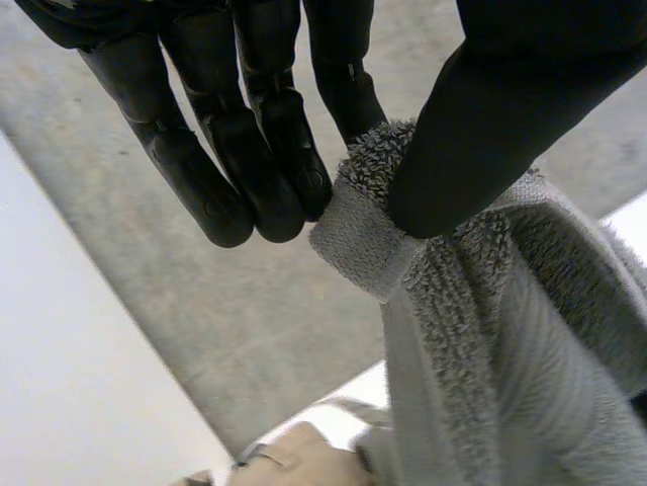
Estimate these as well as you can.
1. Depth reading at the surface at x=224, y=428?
~630 millimeters
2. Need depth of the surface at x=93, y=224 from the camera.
~574 millimeters
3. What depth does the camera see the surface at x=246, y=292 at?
~602 millimeters
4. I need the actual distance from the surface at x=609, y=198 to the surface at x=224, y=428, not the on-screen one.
~726 millimeters
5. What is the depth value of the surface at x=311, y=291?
~608 millimeters
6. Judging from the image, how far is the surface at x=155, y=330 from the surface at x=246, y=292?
~149 millimeters
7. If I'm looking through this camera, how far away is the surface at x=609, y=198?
~644 millimeters
